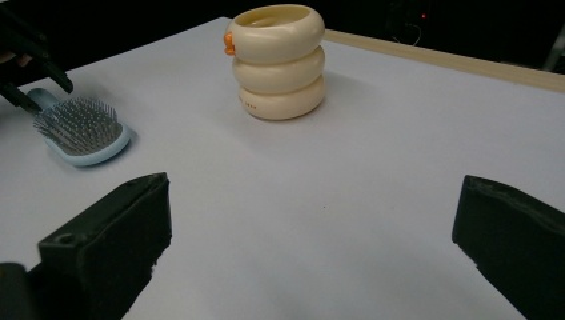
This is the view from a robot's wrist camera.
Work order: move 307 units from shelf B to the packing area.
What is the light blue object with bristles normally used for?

Brushing hair

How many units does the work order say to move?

The work order says to move 307 units.

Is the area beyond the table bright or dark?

The area beyond the table is mostly dark.

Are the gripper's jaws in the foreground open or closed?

Open

how far away is the brush at column 83, row 134 from the camera in this shot

Depth: 11.9 inches.

Let me know whether the spot at pixel column 225, row 40 is farther from the camera than 6 inches. (Y/N)

Y

